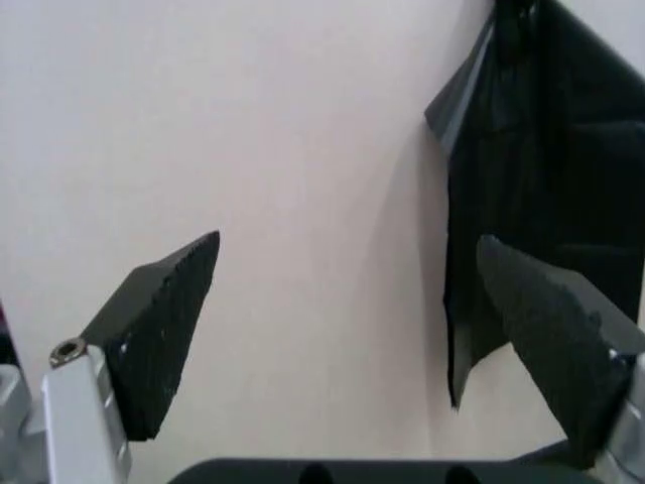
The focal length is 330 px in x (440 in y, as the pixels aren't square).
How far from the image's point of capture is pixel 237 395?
41.4 centimetres

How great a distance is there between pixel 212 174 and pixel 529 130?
15.36 inches

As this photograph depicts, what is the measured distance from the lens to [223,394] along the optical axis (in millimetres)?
409

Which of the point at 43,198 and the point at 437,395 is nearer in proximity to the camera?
the point at 43,198

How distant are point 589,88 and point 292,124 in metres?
0.34

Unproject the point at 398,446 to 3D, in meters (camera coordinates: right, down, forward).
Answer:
(0.115, 0.223, 0.479)

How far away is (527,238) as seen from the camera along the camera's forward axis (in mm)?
437

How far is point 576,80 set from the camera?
1.219 feet

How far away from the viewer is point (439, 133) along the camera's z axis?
0.34m

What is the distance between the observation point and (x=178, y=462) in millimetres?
417

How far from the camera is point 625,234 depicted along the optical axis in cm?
39.3

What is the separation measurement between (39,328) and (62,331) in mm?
22

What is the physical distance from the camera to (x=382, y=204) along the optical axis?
40.6cm

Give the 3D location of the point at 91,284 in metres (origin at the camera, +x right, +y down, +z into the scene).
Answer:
(-0.254, 0.033, 0.355)

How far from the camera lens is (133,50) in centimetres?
32.3

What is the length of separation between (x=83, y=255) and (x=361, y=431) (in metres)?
0.39

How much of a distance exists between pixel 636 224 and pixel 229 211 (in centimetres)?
48.4

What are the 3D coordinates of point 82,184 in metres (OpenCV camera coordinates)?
(-0.249, -0.048, 0.335)

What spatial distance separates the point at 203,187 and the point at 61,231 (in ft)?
0.49

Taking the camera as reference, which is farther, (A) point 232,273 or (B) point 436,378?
(B) point 436,378

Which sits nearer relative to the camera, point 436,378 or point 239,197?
point 239,197
